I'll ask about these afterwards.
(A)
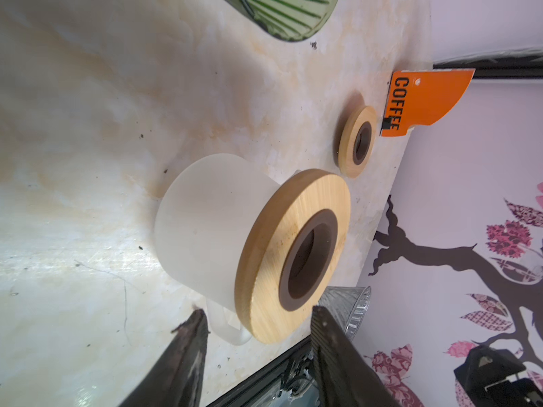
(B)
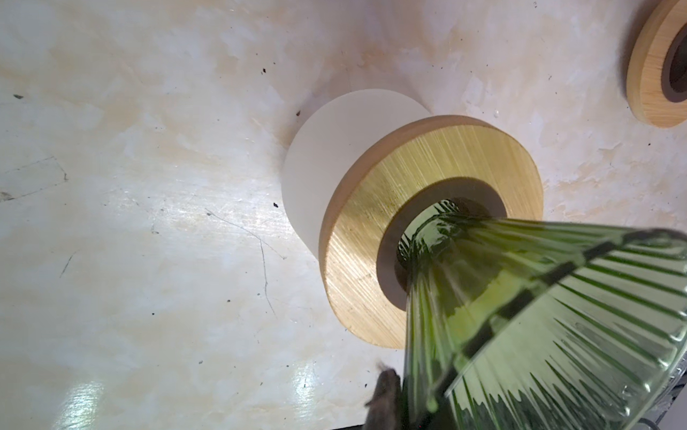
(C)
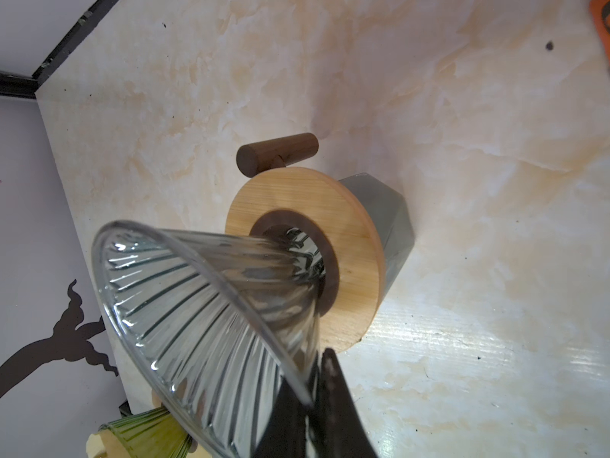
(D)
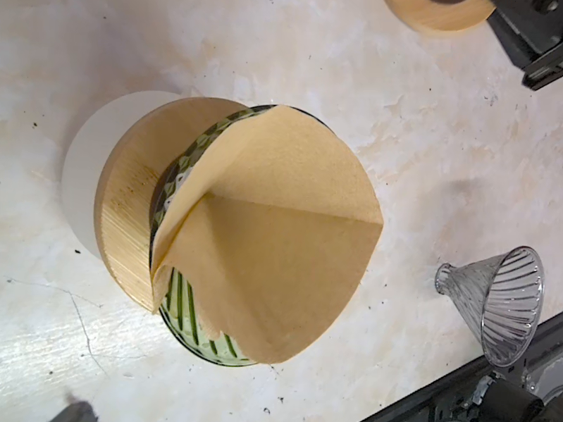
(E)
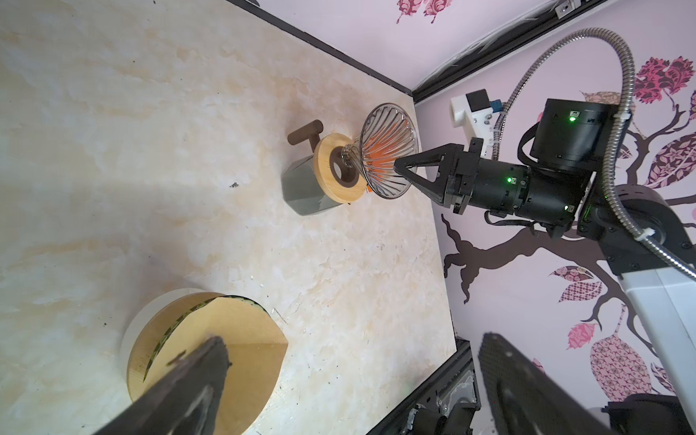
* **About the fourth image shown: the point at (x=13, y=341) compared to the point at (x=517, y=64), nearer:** The point at (x=13, y=341).
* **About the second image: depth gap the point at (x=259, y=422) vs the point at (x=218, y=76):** 0.120 meters.
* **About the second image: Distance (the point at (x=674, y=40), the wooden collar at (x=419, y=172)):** 0.248 meters.
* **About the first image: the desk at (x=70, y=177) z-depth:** 0.114 meters.
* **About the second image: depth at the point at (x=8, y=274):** 0.209 meters.
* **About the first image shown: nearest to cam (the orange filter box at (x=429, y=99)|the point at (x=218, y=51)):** The point at (x=218, y=51).
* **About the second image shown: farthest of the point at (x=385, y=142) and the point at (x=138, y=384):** The point at (x=138, y=384).
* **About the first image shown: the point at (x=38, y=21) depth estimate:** 0.089 meters.
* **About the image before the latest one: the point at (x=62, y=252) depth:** 0.292 meters.
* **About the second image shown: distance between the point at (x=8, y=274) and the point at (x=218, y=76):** 0.137 meters.
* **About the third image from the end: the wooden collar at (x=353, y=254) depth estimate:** 0.119 meters.
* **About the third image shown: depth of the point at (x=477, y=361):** 0.205 meters.
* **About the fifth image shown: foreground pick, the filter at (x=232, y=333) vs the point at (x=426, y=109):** The filter at (x=232, y=333).
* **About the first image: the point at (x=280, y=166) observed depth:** 0.253 meters.
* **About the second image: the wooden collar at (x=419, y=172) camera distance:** 0.124 meters.
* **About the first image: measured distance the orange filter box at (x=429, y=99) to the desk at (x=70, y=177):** 0.511 meters.
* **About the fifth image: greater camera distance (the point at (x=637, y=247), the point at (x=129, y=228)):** The point at (x=129, y=228).
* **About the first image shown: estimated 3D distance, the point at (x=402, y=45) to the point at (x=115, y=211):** 0.528 meters.
